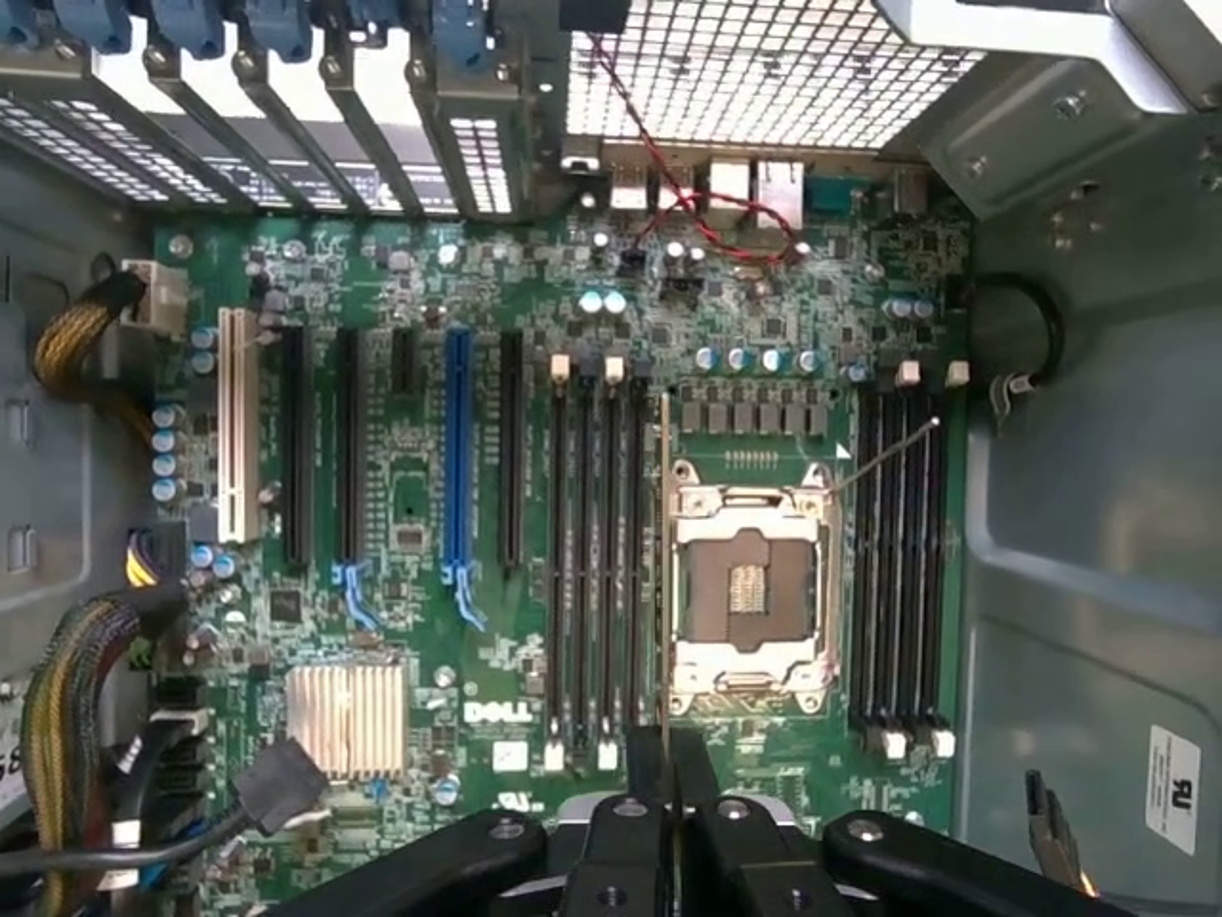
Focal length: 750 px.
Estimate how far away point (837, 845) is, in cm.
9.1
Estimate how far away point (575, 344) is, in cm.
29.9
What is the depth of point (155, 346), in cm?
28.6
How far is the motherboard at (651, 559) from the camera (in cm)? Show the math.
Actual size ≈ 30.5 cm
Edge pixels: (191, 566), (957, 555)
Size in pixels = sqrt((957 - 191)^2 + (566 - 555)^2) = 766 px
Depth = focal length * actual size / size in pixels = 750 * 30.5 / 766 = 29.9 cm
